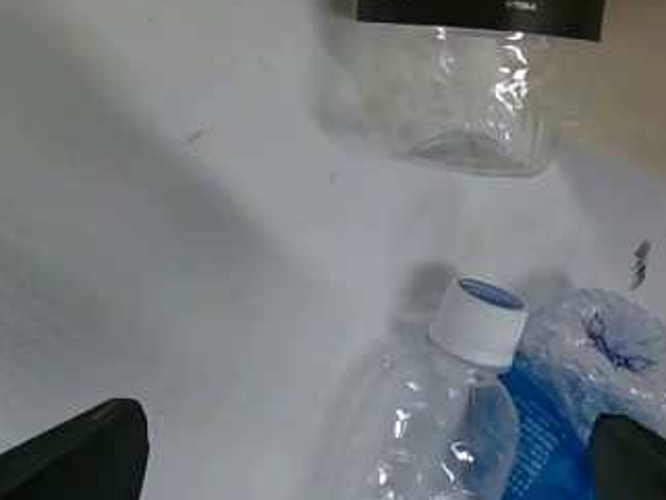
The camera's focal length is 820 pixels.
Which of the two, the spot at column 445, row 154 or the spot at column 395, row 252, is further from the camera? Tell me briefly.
Looks like the spot at column 395, row 252.

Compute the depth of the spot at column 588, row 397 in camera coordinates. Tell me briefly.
It's 31.9 centimetres away.

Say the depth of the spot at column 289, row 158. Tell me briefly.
Close to 24.1 centimetres.

